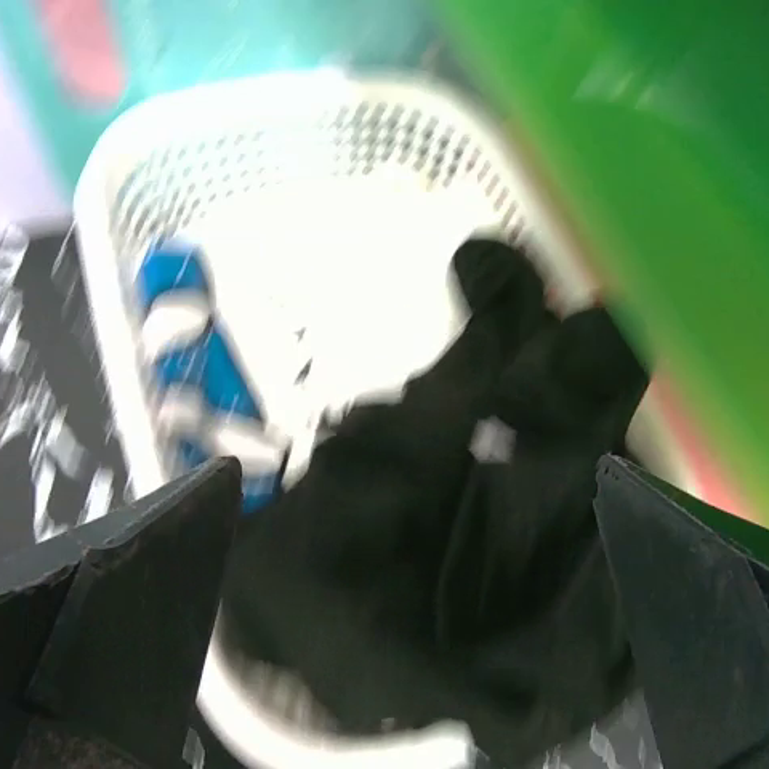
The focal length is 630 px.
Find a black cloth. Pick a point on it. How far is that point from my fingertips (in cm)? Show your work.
Where the fingertips would meet: at (412, 473), depth ≈ 14.9 cm
Black cloth: at (425, 575), depth ≈ 22.3 cm
Forward = object depth - fingertip depth = 22.3 - 14.9 = 7.4 cm
Right of the fingertips ≈ 0.4 cm
Down from the fingertips ≈ 4.6 cm
Straight-line distance = sqrt(forward^2 + right^2 + down^2) = sqrt(7.4^2 + 0.4^2 + 4.6^2) = 8.7 cm
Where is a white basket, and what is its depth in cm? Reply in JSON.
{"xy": [186, 151], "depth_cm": 35.2}
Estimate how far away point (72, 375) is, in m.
0.356
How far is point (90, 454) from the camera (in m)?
0.340
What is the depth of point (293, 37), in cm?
33.7
